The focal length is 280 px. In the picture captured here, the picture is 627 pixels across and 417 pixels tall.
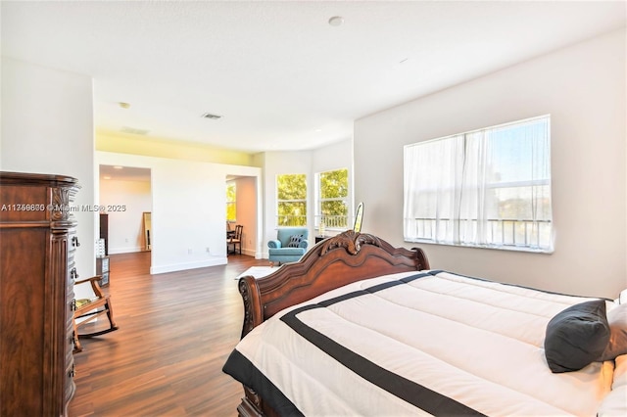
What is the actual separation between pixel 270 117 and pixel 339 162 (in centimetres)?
227

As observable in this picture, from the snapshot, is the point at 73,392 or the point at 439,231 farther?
the point at 439,231

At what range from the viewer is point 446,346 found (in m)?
1.16

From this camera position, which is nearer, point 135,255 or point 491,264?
point 491,264

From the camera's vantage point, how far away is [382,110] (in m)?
4.34

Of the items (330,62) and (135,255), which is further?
(135,255)

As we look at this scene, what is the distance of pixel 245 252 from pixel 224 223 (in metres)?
1.68

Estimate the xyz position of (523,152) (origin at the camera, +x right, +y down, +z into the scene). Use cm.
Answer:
(220, -59, 296)

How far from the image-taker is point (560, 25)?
7.70 feet

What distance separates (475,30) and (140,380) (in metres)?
3.91

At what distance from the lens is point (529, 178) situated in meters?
2.89

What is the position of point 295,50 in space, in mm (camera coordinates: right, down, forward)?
(-173, -1506, 2688)

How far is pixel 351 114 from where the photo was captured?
4547 millimetres

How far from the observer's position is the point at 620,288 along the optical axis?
2.38 m

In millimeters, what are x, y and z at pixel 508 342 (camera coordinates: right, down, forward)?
(826, 565, 1193)

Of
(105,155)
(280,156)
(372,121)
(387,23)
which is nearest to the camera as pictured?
(387,23)

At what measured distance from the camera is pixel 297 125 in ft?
17.2

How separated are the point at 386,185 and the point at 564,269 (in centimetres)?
228

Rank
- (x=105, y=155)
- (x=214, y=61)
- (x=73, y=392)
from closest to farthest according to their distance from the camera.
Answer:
(x=73, y=392) → (x=214, y=61) → (x=105, y=155)

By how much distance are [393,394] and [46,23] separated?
3468 mm

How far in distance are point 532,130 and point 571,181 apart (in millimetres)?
628

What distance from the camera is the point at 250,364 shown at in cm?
140

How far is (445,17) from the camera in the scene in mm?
2234
